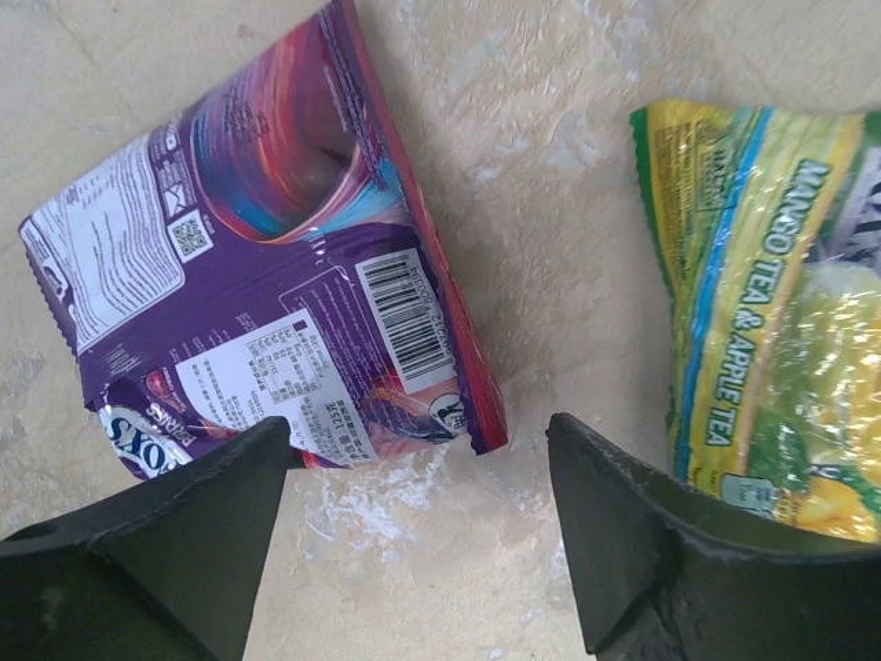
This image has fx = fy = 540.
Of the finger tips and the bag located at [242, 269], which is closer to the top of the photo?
the bag located at [242, 269]
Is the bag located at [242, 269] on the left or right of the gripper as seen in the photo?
left
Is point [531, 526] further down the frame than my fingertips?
yes
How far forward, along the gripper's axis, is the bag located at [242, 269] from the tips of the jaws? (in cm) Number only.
3.3
